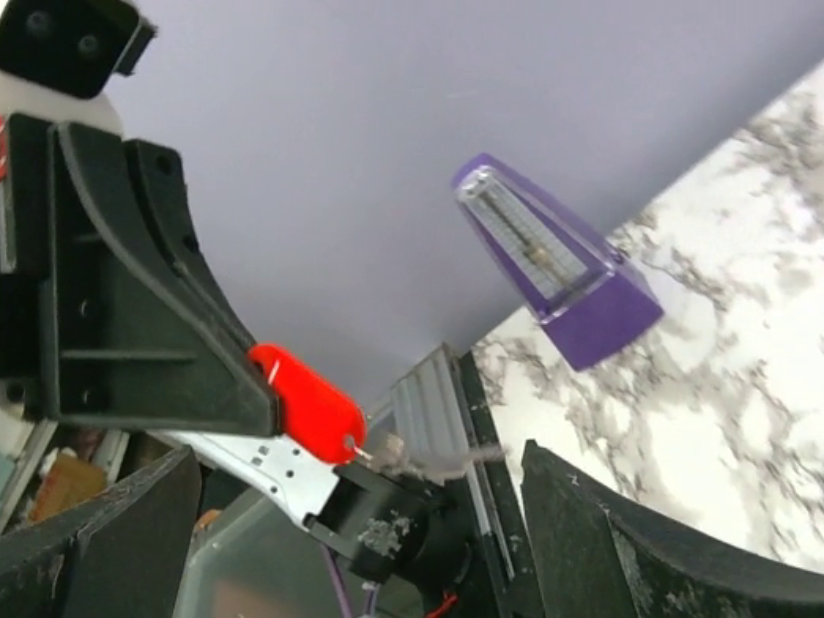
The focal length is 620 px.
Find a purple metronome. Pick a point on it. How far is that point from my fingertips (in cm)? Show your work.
Where the fingertips would meet: pixel (358, 463), depth ≈ 14.9 cm
Purple metronome: pixel (591, 300), depth ≈ 52.2 cm
Forward = object depth - fingertip depth = 52.2 - 14.9 = 37.3 cm
Right of the fingertips ≈ 18.1 cm
Down from the fingertips ≈ -8.8 cm
Straight-line distance = sqrt(forward^2 + right^2 + down^2) = sqrt(37.3^2 + 18.1^2 + (-8.8)^2) = 42.4 cm
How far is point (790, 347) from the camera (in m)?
0.430
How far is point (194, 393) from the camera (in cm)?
19.7
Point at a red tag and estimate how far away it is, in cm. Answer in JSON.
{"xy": [322, 416], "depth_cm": 18.1}
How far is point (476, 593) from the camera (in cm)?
51.4
